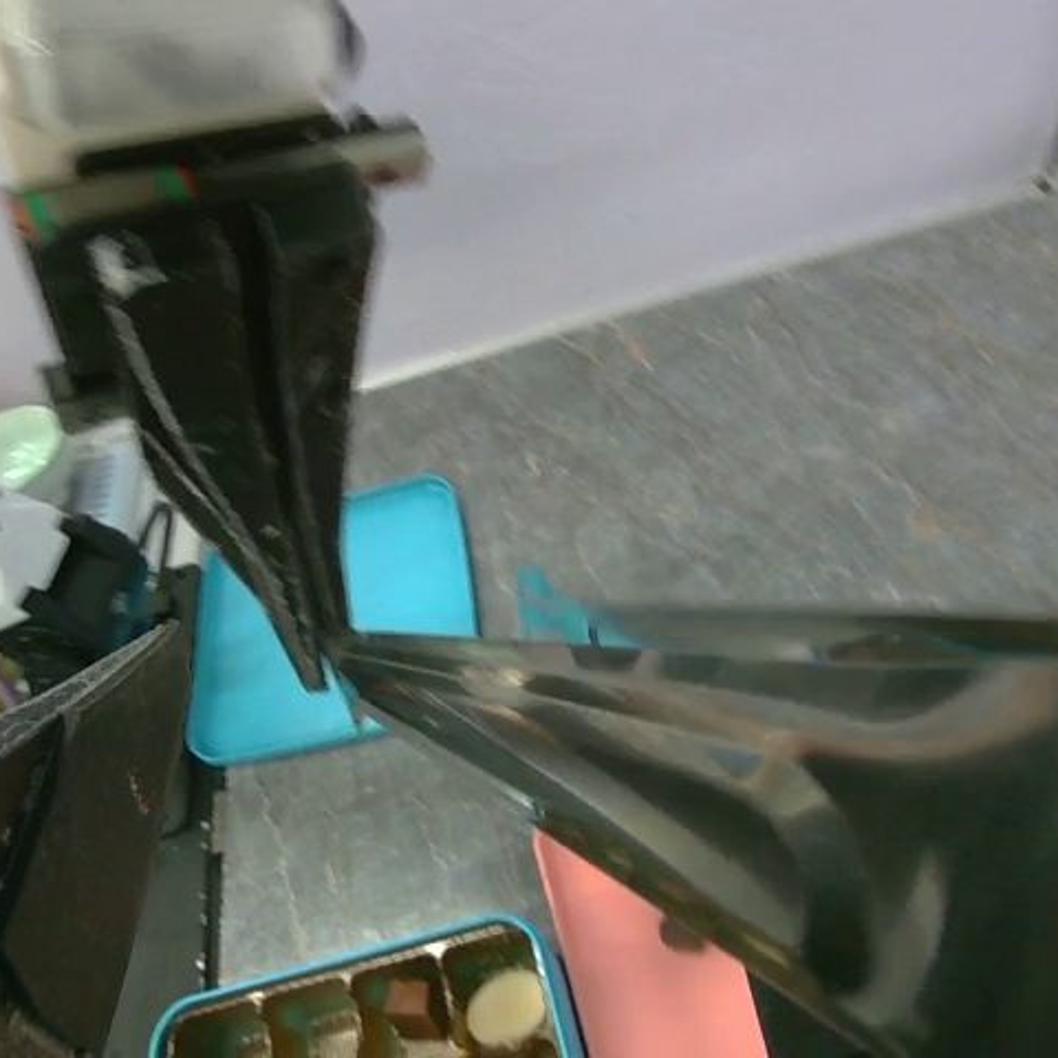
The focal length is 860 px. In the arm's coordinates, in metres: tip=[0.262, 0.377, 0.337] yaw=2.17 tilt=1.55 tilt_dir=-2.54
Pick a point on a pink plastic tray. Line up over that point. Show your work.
Pink plastic tray: at (651, 997)
Spot straight below the gripper: (598, 1003)
Offset right in the picture ≈ 0.024 m
Offset up in the picture ≈ 0.002 m
Picture right, in the arm's axes = (cos(yaw), sin(yaw)) = (cos(2.17), sin(2.17)) = (-0.564, 0.826)
Picture up, in the arm's axes = (-sin(yaw), cos(yaw)) = (-0.826, -0.564)
Move = offset right · picture right + offset up · picture up = 0.024 · (-0.564, 0.826) + 0.002 · (-0.826, -0.564) = (-0.015, 0.019) m
Target = tip + move = (0.262, 0.377) + (-0.015, 0.019) = (0.247, 0.396) m
Distance to move = √((-0.015)² + 0.019²) = 0.024 m
Lined up before the move (within 0.02 m)? 0.024 ≥ 0.02, so no
